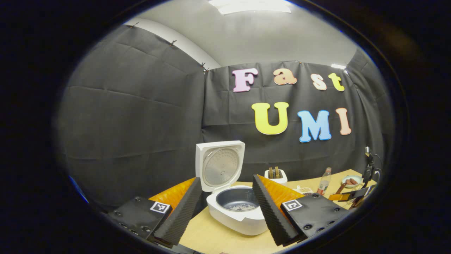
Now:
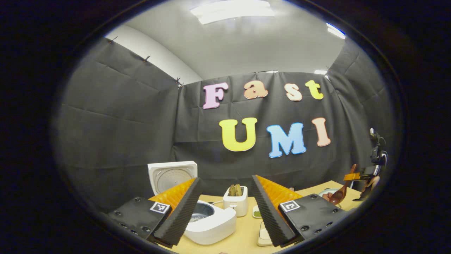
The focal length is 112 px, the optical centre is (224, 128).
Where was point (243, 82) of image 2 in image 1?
[271, 69]
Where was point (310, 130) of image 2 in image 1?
[335, 118]
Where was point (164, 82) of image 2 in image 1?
[191, 66]
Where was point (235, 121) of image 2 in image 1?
[268, 105]
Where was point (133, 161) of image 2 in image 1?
[160, 145]
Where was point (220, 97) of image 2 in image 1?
[251, 81]
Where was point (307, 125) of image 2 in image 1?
[332, 113]
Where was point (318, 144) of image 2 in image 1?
[341, 132]
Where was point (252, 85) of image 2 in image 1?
[281, 72]
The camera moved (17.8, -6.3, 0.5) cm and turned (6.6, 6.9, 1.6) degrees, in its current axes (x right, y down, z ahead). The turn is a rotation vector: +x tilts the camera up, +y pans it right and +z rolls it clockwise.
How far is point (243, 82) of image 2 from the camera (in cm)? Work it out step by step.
Match in image 1: (271, 69)
Lens distortion: too large to triangulate
Depth by eye ≈ 115.9 cm
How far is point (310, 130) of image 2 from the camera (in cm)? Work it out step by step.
Match in image 1: (335, 118)
Lens distortion: too large to triangulate
Depth by eye ≈ 80.1 cm
